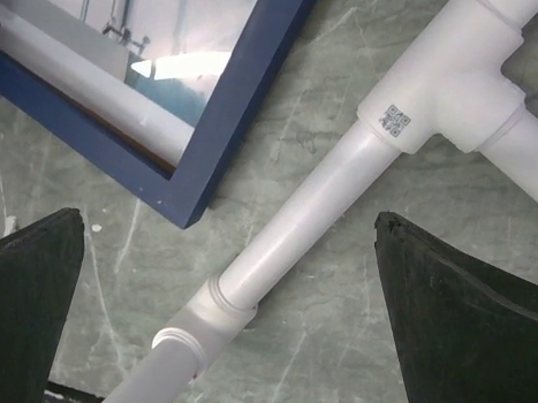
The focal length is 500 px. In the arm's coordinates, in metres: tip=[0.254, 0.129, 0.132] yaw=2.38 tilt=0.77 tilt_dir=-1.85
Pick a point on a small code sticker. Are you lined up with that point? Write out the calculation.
Small code sticker: pixel (394, 120)
Where the gripper would land if lowered straight down: (323, 157)
Error right in the image ≈ 0.034 m
Error up in the image ≈ 0.021 m
Image right, in the arm's axes = (cos(yaw), sin(yaw)) = (cos(2.38), sin(2.38)) = (-0.724, 0.690)
Image up, in the arm's axes = (-sin(yaw), cos(yaw)) = (-0.690, -0.724)
Move = error right × image right + error up × image up = 0.034 × (-0.724, 0.690) + 0.021 × (-0.690, -0.724) = (-0.039, 0.008) m
Goal = tip + move = (0.254, 0.129) + (-0.039, 0.008) = (0.215, 0.137) m
Length of the move = √((-0.039)² + 0.008²) = 0.040 m
Lined up (within 0.02 m)? 0.040 ≥ 0.02, so no
